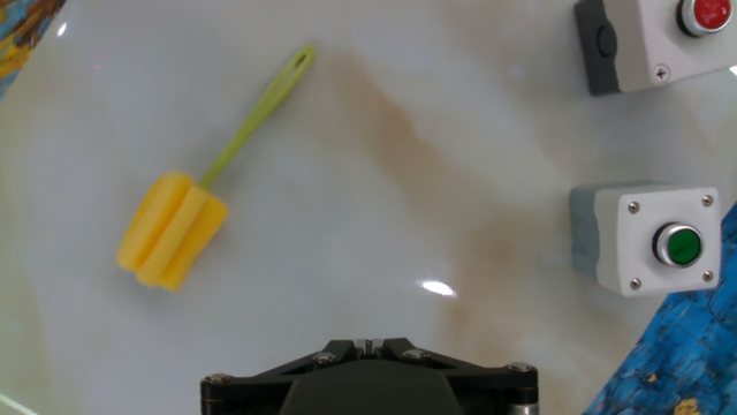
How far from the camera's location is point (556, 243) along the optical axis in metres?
0.42

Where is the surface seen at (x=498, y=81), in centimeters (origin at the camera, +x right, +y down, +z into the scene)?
(9.7, -10.3, 40.2)

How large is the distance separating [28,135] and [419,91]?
0.950 ft

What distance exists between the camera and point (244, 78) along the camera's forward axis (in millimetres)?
387

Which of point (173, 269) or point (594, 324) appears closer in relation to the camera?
point (173, 269)

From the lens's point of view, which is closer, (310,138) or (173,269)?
(173,269)

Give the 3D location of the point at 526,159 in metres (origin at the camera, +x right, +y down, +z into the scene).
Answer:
(0.122, -0.044, 0.411)

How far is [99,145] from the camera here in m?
0.38

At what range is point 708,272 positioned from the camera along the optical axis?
1.181 feet

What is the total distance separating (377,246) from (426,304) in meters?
0.06

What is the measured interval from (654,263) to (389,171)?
19.6 cm

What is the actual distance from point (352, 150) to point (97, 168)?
18.9cm

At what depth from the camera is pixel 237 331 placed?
16.02 inches

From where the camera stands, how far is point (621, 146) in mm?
417

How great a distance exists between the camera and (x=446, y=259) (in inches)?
16.34

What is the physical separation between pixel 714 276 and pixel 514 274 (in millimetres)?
136

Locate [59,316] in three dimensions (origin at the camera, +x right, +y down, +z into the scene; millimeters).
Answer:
(-237, 77, 394)

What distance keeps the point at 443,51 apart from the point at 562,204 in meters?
0.15

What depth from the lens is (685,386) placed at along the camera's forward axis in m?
0.45

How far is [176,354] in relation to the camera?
15.94 inches

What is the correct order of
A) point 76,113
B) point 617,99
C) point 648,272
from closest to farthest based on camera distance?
point 648,272 < point 76,113 < point 617,99

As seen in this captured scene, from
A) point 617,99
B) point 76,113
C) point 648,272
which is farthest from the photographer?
point 617,99

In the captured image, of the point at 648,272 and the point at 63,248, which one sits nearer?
the point at 648,272
